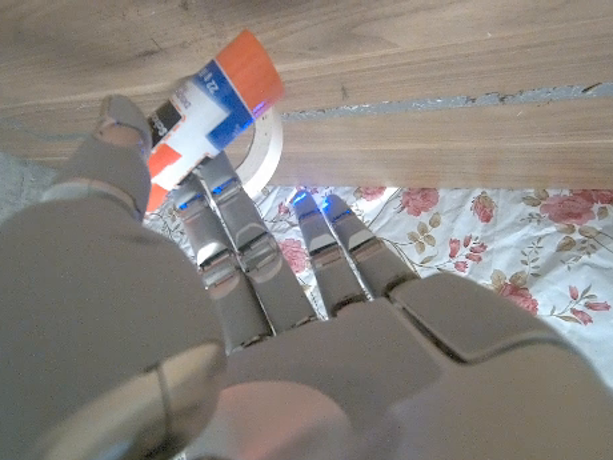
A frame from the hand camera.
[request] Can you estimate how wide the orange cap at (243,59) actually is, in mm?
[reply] 16
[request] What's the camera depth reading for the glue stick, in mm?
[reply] 114
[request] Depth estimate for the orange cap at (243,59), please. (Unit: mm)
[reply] 110
